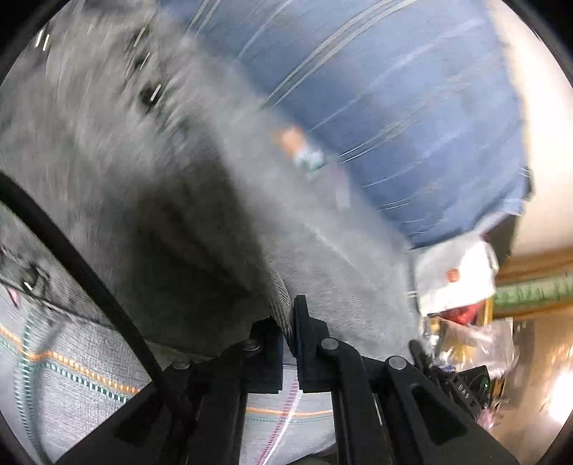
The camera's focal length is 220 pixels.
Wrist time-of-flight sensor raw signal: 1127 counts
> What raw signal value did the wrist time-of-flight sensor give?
1127 counts
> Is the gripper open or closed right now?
It looks closed.
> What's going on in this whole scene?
A black gripper reaches in from the bottom of the view, with its fingertips at a fold of grey patterned fabric. A blue striped, pillow-like item lies at the top, and the fabric below has colourful stitched-looking lines. On the right are whitish packets, some dark items and a blurry brown and cream background.
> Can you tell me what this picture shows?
A dark gripper is over rumpled grey printed fabric, with a blue striped cloth item beside it and some blurry clutter off to the right.
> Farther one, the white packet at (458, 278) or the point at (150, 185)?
The white packet
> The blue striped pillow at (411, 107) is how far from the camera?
23.6 cm
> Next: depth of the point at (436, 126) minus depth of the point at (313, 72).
4.2 cm
